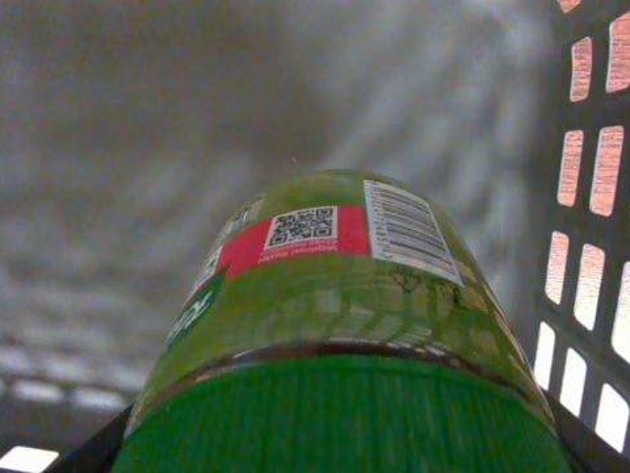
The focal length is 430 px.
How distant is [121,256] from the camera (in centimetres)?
21.7

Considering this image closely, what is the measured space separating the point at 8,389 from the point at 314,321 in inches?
10.29

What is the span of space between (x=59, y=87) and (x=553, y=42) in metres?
0.214

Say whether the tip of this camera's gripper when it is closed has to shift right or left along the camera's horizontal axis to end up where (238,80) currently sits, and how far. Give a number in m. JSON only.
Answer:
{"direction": "left", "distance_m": 0.040}

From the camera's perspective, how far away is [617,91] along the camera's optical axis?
116 millimetres

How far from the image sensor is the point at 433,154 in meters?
0.174

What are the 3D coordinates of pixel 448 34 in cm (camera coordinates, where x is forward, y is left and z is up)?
(16.3, -5.3, 8.0)

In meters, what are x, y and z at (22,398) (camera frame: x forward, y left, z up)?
(0.247, 0.161, -0.090)

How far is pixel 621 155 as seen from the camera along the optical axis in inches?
4.43

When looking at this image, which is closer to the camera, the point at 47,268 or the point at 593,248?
the point at 593,248

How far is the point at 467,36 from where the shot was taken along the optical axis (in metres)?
0.162

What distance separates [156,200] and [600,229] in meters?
0.182

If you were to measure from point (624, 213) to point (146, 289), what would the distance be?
0.664ft

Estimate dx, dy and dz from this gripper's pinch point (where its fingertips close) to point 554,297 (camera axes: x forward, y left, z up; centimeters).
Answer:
(5.7, -8.2, 1.2)

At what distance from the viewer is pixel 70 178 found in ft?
0.700

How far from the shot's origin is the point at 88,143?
0.681 feet

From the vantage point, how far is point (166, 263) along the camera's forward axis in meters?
0.212

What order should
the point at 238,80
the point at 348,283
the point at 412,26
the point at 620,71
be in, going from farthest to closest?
the point at 238,80 > the point at 412,26 > the point at 620,71 > the point at 348,283

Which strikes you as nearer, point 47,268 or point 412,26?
point 412,26

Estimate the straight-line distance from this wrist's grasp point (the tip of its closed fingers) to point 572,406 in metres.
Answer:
0.092

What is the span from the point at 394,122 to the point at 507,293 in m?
0.088

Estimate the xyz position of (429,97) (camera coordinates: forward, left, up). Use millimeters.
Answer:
(170, -47, 56)

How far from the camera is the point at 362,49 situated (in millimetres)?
172

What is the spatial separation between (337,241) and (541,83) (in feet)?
0.431

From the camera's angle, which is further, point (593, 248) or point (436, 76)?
point (436, 76)

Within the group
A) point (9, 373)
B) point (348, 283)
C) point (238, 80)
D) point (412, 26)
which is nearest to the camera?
point (348, 283)

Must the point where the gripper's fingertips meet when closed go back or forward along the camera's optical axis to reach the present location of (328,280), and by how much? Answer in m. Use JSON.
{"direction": "back", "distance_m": 0.025}
